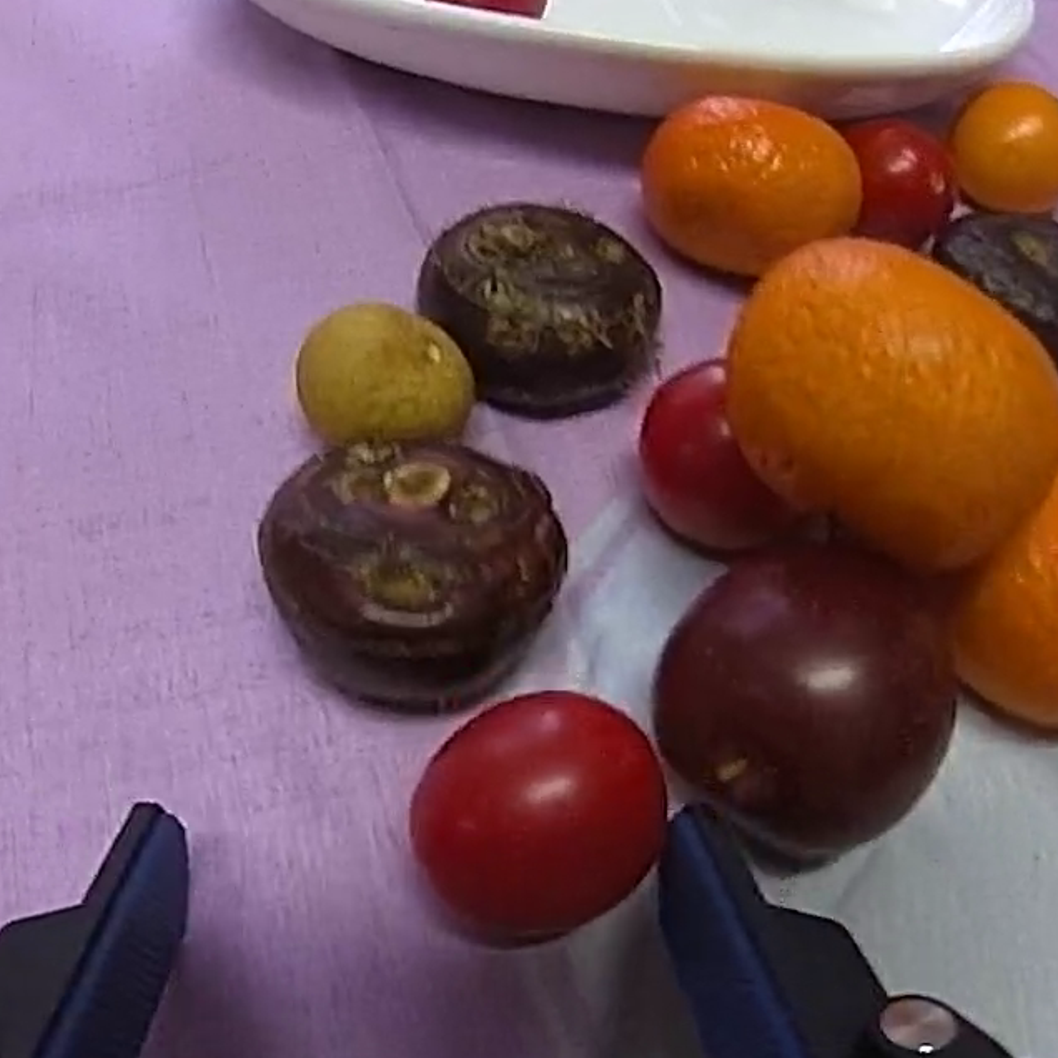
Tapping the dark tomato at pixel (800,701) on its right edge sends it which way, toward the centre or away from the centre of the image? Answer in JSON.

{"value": "toward the centre"}

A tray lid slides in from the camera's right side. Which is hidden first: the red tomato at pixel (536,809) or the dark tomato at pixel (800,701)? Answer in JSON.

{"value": "the dark tomato"}

